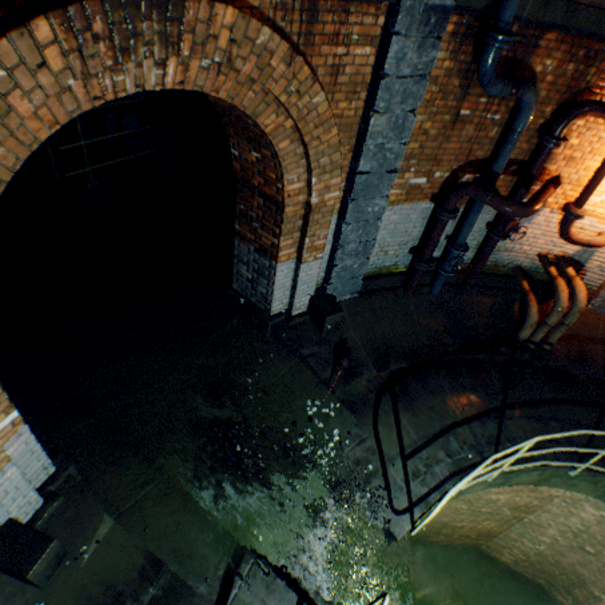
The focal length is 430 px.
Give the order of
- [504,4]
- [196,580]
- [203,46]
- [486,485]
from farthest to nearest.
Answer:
[486,485], [196,580], [504,4], [203,46]

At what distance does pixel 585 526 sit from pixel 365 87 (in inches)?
335

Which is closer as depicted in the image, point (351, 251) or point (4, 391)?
point (4, 391)

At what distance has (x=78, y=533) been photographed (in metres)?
4.64

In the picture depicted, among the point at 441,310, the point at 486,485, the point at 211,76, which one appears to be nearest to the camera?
the point at 211,76

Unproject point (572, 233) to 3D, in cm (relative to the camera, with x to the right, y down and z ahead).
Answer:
(449, -115, 658)

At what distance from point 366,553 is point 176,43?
32.0ft

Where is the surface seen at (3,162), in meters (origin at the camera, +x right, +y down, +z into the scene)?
(-1.79, -0.86, 2.83)

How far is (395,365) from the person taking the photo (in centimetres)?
678

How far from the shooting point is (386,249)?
6.89 m

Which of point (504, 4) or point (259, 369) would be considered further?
point (259, 369)

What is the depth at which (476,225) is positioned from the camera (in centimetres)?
693

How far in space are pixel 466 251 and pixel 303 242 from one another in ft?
9.46

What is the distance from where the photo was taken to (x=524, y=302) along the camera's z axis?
719 centimetres

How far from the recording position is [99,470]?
537 centimetres

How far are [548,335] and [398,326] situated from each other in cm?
279

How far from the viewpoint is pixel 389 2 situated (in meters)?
3.92

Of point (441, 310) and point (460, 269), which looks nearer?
point (460, 269)

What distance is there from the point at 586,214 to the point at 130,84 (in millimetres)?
6462

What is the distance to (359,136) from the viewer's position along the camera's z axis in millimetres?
4970

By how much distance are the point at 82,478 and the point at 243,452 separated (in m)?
1.85

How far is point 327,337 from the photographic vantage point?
6.82 m

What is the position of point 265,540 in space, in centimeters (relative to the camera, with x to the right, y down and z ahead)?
(-40, 284, 521)
